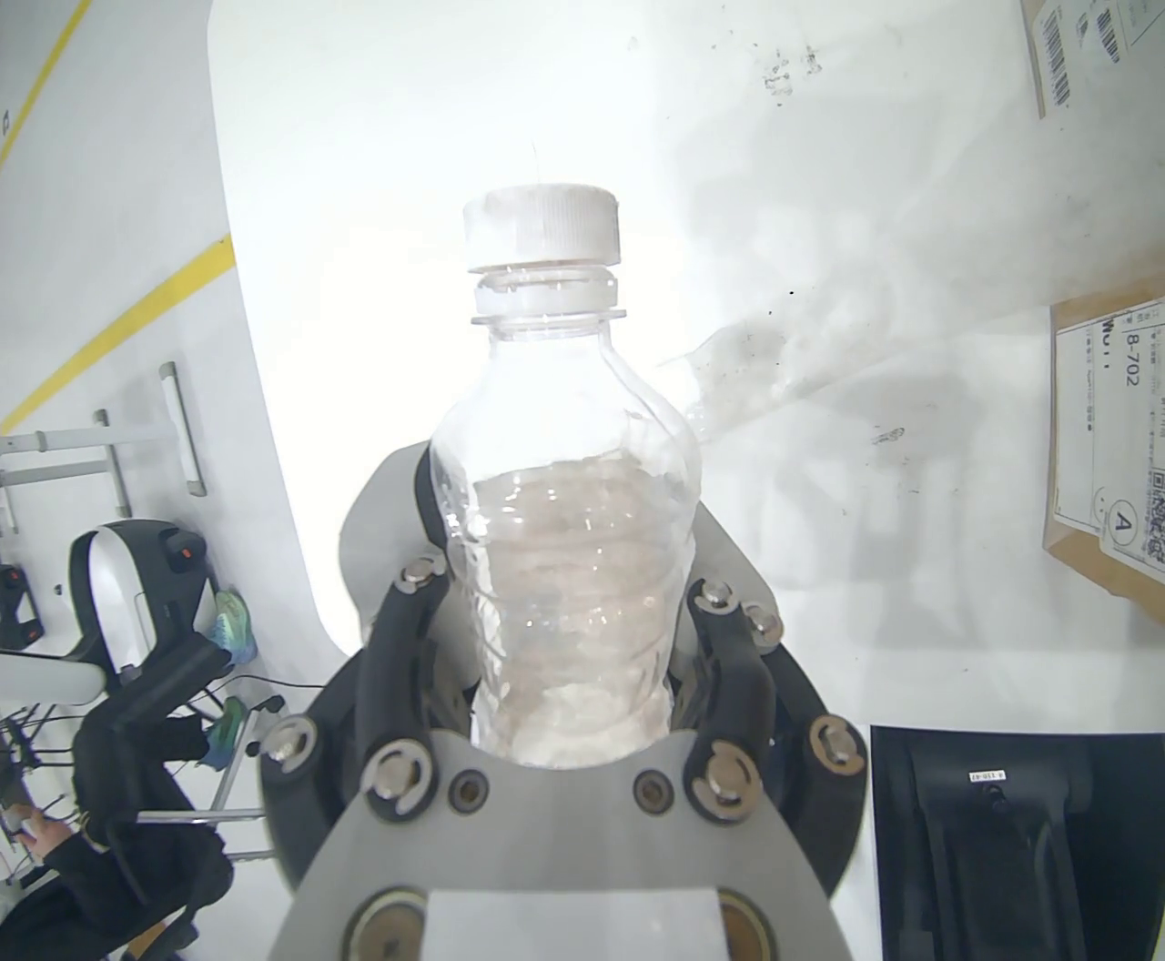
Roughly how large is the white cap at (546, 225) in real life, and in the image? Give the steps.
Actual size ≈ 3.0 cm
Opposite edges: (465, 230), (617, 222)
Apparent size = sqrt((617 - 465)^2 + (230 - 222)^2) = 152 px
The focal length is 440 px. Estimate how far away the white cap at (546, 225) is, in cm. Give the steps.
Distance = focal length * actual size / apparent size = 440 * 3.0 / 152 = 8.7 cm
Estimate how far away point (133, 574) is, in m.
1.33
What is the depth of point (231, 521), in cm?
146.1
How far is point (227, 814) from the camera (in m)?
1.15
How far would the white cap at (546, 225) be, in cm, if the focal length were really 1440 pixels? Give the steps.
Distance = focal length * actual size / apparent size = 1440 * 3.0 / 152 = 28.4 cm
